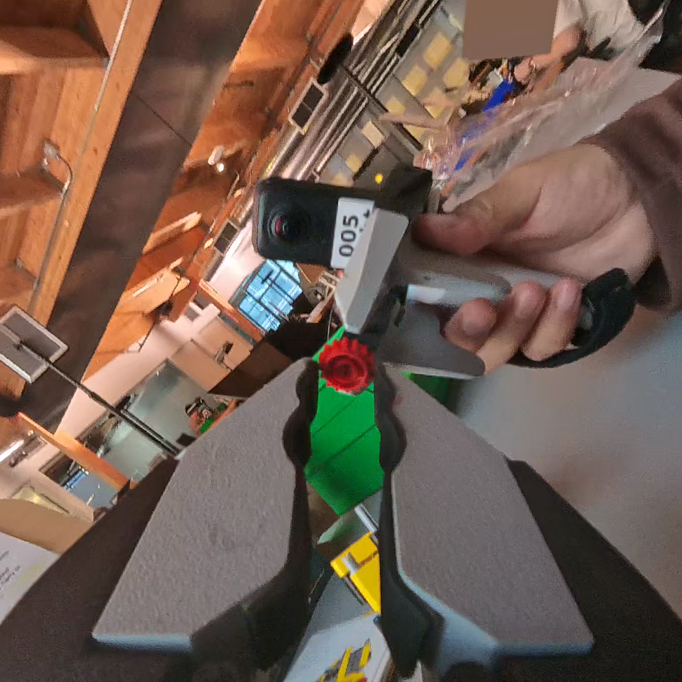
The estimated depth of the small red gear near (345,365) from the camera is 140mm.
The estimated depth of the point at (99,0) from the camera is 3876mm.
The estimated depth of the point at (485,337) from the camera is 223mm.
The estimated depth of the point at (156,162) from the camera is 4438mm.
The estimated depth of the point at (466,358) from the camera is 205mm.
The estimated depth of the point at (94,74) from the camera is 4136mm.
